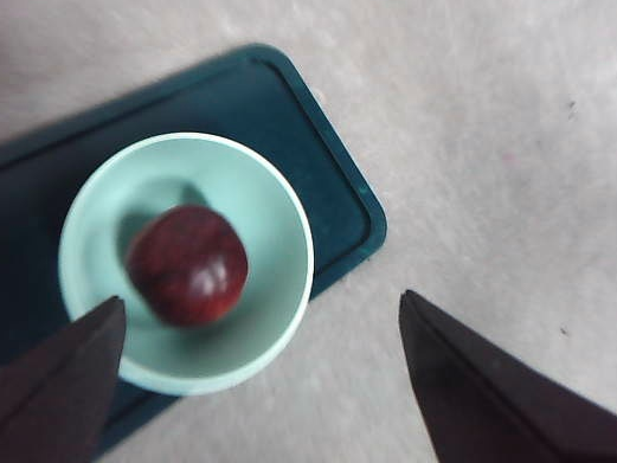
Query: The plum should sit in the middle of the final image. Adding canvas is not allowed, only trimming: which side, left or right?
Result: right
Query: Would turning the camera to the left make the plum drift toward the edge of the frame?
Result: no
